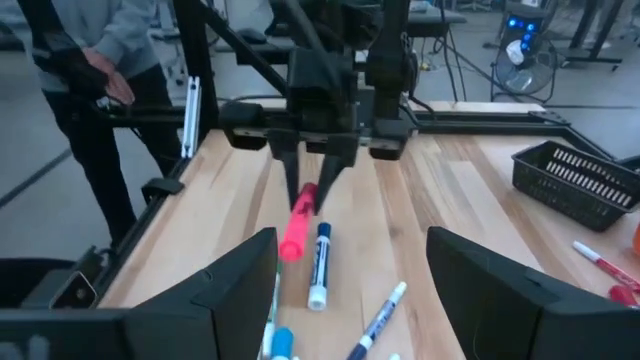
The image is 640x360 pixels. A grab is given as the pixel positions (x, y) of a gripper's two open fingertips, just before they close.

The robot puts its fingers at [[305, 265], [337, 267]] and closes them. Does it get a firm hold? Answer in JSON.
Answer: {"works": true}

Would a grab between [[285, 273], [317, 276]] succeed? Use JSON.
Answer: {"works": false, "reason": "finger_hits_object"}

